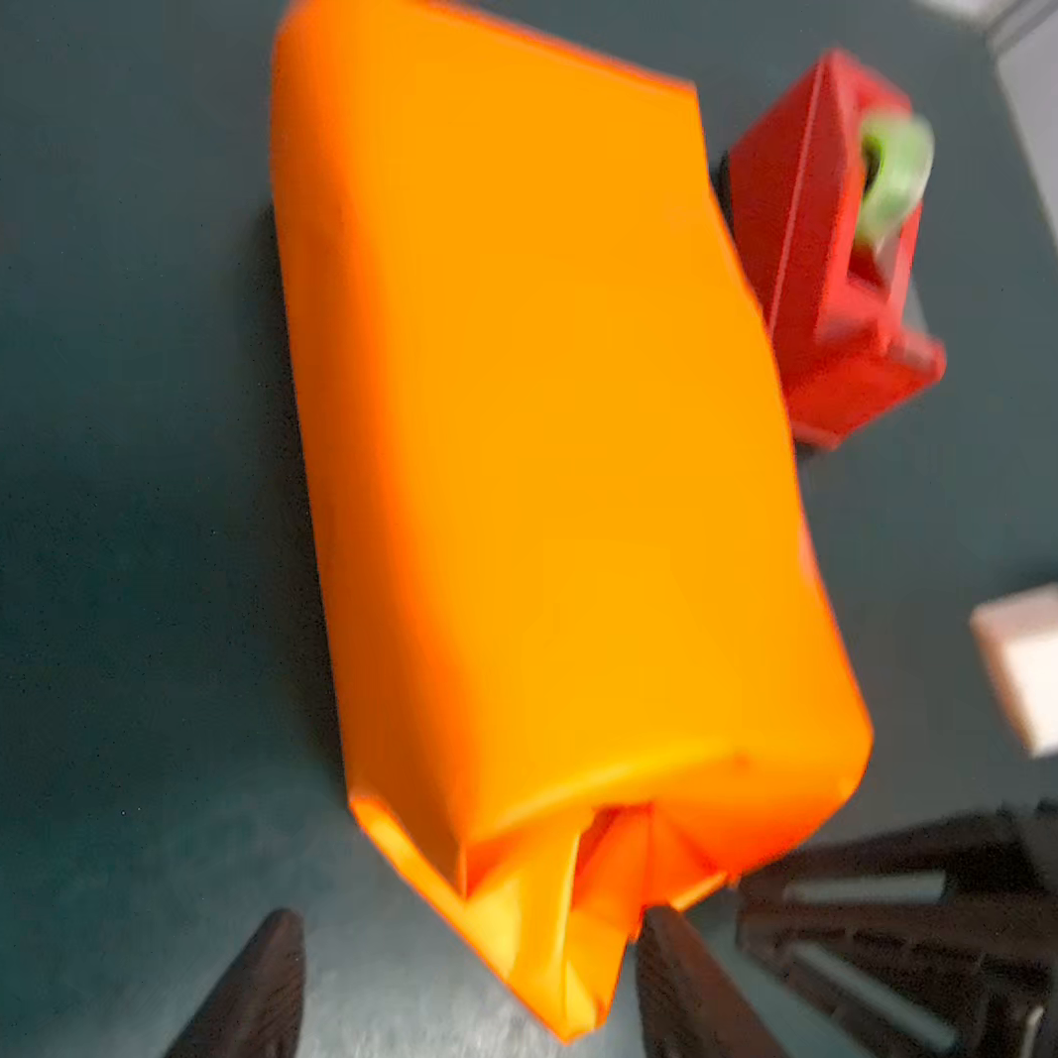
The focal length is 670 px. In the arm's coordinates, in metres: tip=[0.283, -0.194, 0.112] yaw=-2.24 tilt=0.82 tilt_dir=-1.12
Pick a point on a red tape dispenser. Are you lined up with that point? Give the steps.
Red tape dispenser: pixel (825, 279)
Where the gripper would land if lowered vertically: (295, 856)
Gap right in the picture ≈ 0.207 m
Gap up in the picture ≈ 0.216 m
Picture right, in the arm's axes = (cos(yaw), sin(yaw)) = (cos(-2.24), sin(-2.24)) = (-0.620, -0.784)
Picture up, in the arm's axes = (-sin(yaw), cos(yaw)) = (0.784, -0.620)
Move = gap right × picture right + gap up × picture up = 0.207 × (-0.620, -0.784) + 0.216 × (0.784, -0.620) = (0.041, -0.296) m
Target = tip + move = (0.283, -0.194) + (0.041, -0.296) = (0.324, -0.490) m
Length of the move = √(0.041² + (-0.296)²) = 0.299 m
Lined up (within 0.02 m)? 0.299 ≥ 0.02, so no
